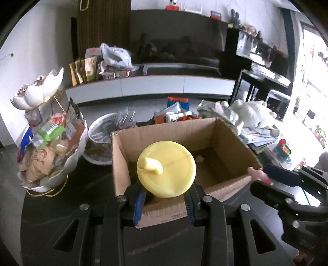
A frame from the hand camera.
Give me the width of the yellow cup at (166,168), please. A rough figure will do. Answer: About 4 centimeters
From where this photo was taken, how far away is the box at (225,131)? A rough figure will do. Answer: About 25 centimeters
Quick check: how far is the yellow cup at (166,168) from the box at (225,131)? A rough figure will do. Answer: About 21 centimeters
